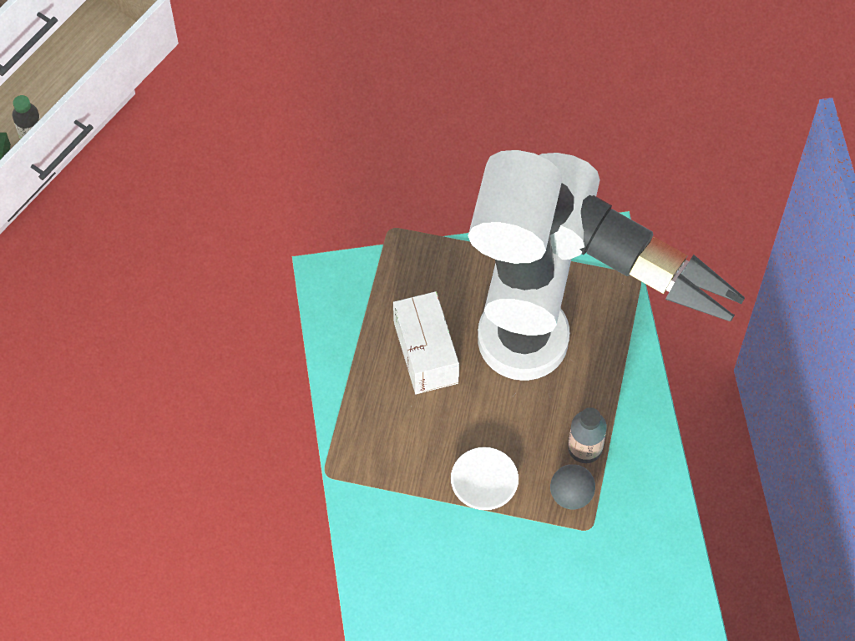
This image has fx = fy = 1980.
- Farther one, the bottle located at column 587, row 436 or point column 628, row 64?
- Point column 628, row 64.
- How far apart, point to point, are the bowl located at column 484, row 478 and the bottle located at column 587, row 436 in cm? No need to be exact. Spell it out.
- Seventeen centimetres.
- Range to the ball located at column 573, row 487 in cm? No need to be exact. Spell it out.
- Two hundred ninety centimetres.
